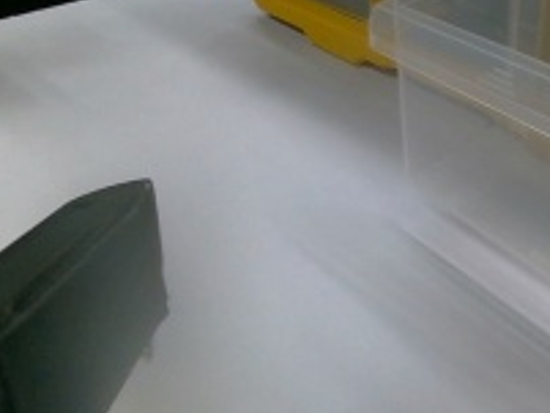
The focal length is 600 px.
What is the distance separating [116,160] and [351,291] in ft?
0.520

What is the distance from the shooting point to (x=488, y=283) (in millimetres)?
224

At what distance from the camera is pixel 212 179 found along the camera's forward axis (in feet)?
1.002

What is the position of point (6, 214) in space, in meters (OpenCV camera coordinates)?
(-0.122, 0.003, 0.306)

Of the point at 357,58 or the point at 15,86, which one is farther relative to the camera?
the point at 15,86

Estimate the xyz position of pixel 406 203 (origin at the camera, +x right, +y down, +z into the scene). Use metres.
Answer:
(0.060, -0.001, 0.268)

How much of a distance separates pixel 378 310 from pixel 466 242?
1.99 inches

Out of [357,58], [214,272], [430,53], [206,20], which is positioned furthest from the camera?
[206,20]

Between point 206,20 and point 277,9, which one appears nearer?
point 277,9

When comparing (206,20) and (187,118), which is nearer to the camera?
(187,118)

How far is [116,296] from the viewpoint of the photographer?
8.3 centimetres

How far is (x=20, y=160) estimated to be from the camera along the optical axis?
34.3cm

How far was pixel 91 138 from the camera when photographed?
35.1cm

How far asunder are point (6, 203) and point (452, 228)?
21.2 centimetres

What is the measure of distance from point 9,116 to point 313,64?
0.603 feet

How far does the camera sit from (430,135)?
216mm

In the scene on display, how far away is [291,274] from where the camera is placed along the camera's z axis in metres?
0.246

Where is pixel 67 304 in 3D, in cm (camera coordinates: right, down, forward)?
(-2.2, 1.1, 7.3)

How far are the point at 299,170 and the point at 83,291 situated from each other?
9.01 inches

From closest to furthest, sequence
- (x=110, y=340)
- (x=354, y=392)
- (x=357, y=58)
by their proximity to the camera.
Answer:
(x=110, y=340), (x=354, y=392), (x=357, y=58)

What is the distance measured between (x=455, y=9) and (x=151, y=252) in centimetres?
16.8

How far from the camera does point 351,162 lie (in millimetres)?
298

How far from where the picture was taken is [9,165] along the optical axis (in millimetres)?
340
